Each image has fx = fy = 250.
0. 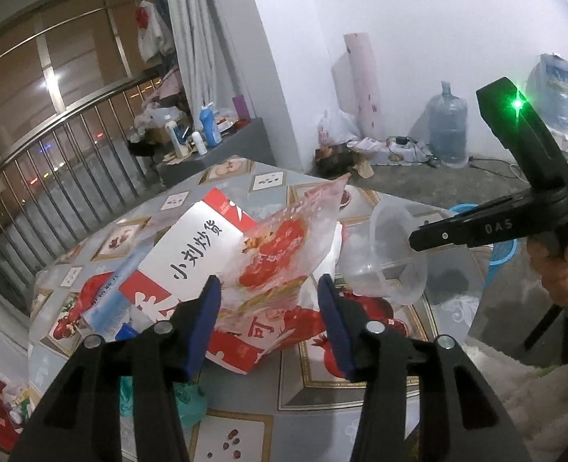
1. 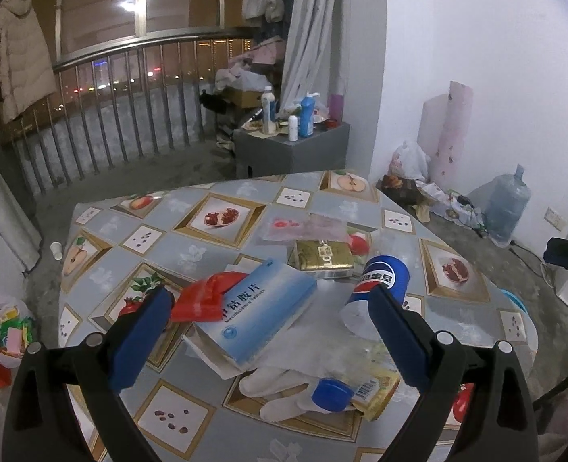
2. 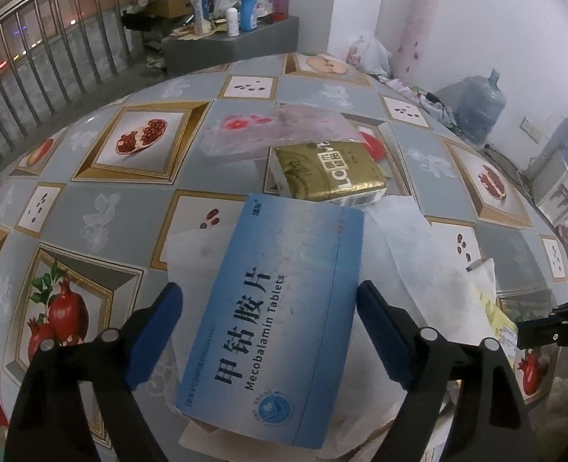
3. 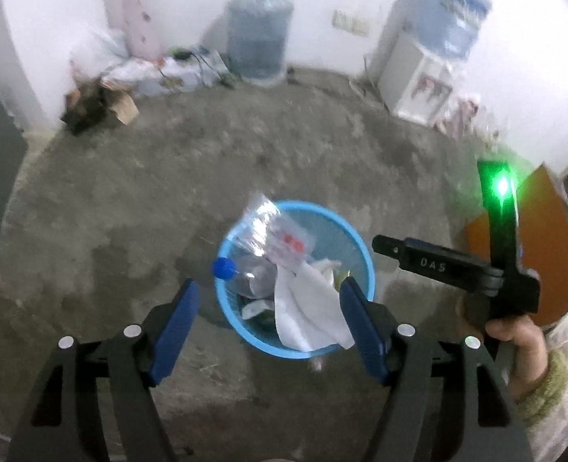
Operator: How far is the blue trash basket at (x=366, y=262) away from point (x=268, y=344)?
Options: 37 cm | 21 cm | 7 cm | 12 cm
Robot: 21 cm
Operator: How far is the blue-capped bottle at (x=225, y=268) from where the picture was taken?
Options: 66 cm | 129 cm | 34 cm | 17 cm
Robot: 34 cm
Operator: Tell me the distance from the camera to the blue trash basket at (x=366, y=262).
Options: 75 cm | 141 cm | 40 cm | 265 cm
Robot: 40 cm
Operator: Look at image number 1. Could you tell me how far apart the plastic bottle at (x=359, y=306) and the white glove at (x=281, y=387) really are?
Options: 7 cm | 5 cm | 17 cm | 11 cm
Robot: 11 cm
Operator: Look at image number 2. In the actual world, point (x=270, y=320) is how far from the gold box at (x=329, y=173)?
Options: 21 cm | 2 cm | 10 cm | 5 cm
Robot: 10 cm
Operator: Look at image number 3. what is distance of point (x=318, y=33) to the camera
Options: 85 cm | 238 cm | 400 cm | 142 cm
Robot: 85 cm
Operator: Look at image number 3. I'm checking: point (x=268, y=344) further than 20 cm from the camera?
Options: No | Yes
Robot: Yes
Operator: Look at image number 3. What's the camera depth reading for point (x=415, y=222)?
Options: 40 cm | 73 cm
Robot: 73 cm
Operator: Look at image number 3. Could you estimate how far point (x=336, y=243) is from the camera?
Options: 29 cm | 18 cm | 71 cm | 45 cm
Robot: 45 cm
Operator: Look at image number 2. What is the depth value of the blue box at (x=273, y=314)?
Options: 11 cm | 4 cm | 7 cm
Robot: 11 cm
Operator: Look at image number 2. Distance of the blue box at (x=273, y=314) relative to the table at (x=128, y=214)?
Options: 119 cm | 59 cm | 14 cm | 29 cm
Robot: 14 cm
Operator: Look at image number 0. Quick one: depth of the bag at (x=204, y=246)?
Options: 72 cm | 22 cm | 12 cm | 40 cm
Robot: 22 cm
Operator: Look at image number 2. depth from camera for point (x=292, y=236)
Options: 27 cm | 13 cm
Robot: 13 cm
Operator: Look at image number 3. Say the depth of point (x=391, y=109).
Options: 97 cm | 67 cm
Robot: 97 cm
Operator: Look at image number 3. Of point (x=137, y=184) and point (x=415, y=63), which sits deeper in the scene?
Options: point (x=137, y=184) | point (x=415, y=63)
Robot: point (x=415, y=63)
